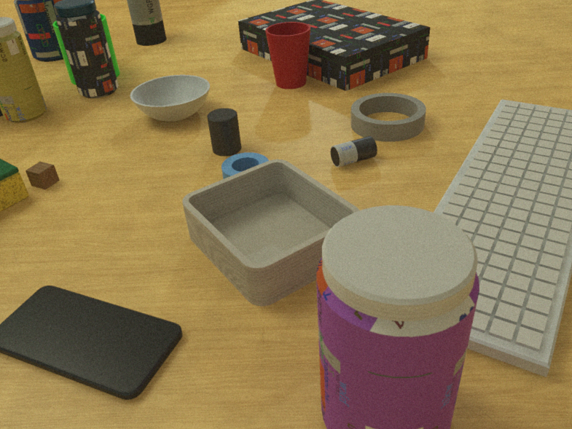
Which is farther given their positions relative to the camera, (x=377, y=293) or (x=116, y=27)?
(x=116, y=27)

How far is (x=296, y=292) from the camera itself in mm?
466

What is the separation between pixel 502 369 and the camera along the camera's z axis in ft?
1.275

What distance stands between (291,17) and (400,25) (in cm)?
20.1

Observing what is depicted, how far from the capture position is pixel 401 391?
28.3cm

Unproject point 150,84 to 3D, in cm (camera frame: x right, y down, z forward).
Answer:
(-20.3, -19.5, 79.4)

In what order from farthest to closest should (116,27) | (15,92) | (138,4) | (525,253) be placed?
(116,27) > (138,4) > (15,92) > (525,253)

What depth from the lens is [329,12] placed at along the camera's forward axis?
0.967m

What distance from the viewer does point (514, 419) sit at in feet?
1.170

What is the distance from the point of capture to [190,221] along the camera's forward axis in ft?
1.681

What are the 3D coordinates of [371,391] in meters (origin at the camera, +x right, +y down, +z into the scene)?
(0.046, 0.096, 0.288)

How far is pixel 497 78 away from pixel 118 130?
57.2cm

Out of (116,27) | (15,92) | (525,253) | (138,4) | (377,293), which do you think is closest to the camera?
(377,293)

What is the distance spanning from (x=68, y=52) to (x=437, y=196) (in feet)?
1.945

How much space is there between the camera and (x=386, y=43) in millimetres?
819

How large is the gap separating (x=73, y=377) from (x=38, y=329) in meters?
0.065

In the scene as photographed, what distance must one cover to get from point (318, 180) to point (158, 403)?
316 mm

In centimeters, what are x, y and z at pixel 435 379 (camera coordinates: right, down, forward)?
(7.9, 8.7, 28.1)

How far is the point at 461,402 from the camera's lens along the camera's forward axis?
1.211ft

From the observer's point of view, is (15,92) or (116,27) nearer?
(15,92)

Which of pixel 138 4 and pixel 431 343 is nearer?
pixel 431 343

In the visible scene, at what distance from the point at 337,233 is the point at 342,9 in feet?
2.590

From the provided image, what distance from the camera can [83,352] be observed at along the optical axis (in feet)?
1.362
